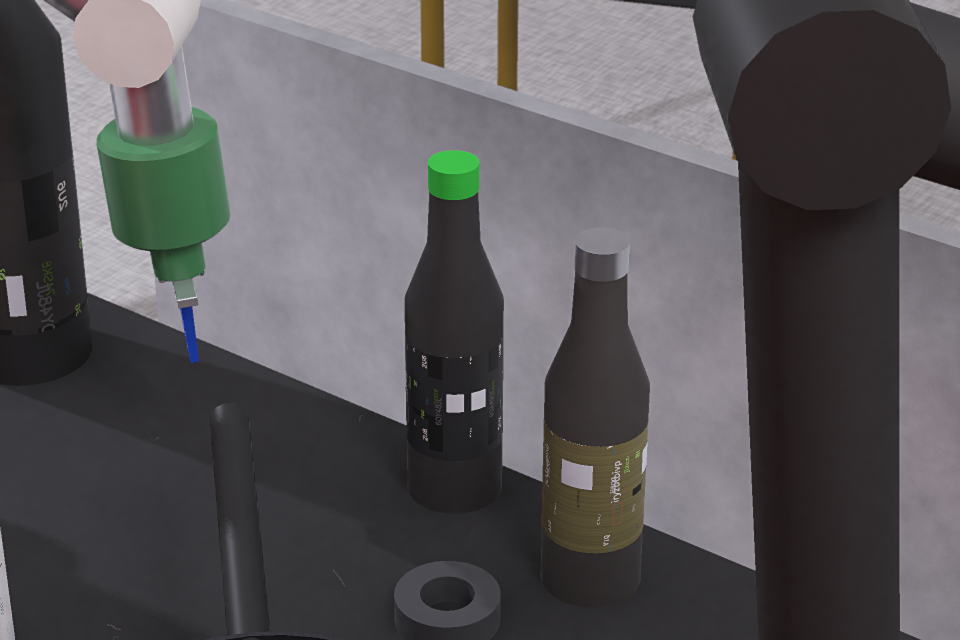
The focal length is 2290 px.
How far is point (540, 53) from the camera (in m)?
3.51
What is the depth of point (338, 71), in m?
1.69
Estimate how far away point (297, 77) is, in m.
1.72
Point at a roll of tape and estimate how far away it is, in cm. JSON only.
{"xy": [447, 588], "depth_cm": 134.6}
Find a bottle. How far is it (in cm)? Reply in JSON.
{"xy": [595, 436], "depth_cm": 128.4}
